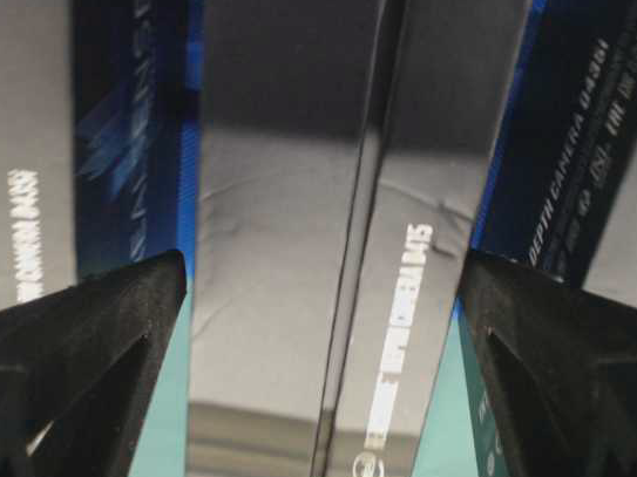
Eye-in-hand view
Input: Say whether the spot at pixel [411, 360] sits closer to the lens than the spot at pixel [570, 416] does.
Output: No
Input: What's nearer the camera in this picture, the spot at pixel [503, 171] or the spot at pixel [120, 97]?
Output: I'd say the spot at pixel [120, 97].
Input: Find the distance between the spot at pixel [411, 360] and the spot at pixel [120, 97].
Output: It's about 8.7 centimetres.
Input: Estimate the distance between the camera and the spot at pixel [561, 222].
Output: Roughly 16.7 centimetres from the viewpoint.
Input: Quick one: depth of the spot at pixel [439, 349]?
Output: I'd say 16.1 centimetres.
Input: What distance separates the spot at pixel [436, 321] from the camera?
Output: About 15.7 centimetres.
